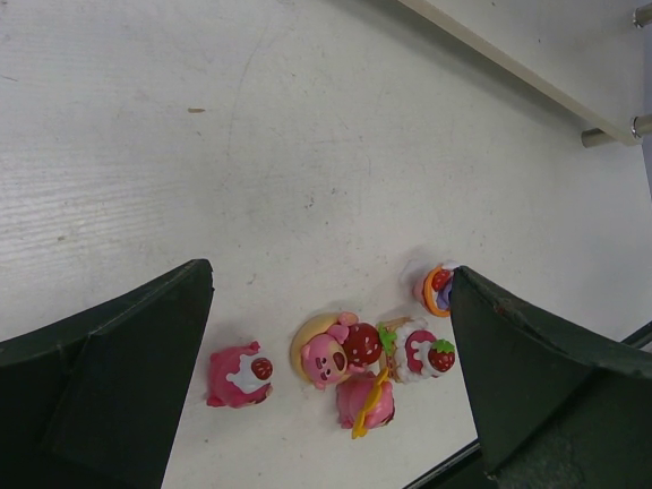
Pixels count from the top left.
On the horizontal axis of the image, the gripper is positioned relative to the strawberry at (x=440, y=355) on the left.
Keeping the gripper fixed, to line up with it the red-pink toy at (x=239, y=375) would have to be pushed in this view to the right.
